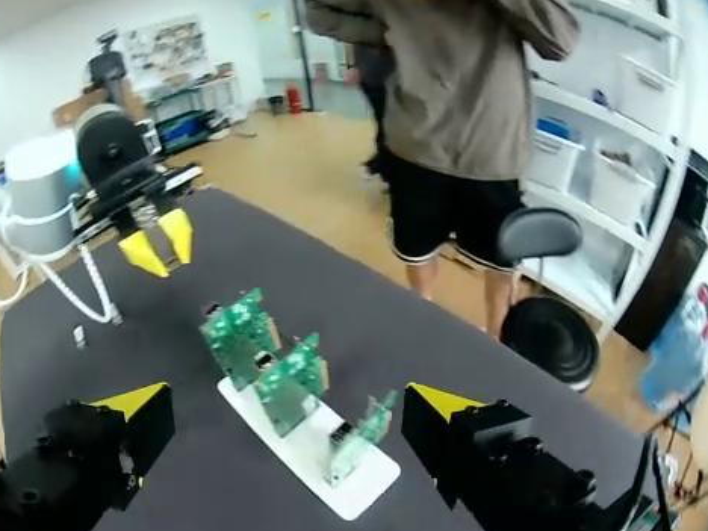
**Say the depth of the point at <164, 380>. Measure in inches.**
13.8in from the camera.

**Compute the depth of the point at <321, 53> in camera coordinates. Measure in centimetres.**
Roughly 342.4cm.

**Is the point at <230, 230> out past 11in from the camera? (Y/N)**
Y

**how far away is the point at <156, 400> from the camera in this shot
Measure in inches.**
3.4in or so.

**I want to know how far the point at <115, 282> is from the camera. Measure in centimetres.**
That's 49.7cm.

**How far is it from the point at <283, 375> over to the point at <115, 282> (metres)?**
~0.493m

